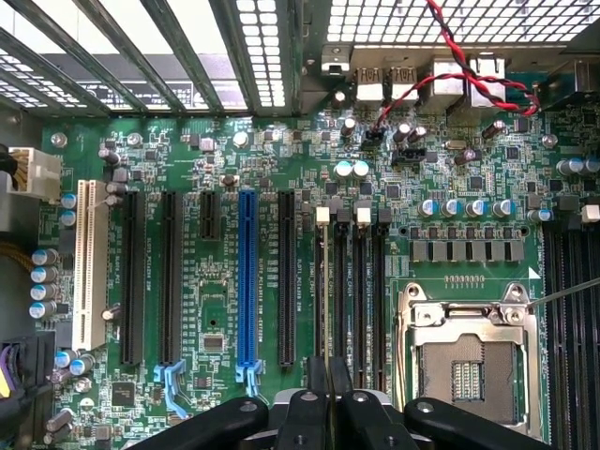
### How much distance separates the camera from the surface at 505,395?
Roughly 19.4cm from the viewpoint.

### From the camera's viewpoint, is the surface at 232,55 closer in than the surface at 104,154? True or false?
true

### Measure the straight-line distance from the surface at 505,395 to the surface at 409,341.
That's roughly 5.9cm.

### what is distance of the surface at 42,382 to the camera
Somewhere near 18.7cm.

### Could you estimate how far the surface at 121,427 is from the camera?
It's about 19.4cm away.

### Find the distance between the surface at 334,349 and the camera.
About 19.6cm.

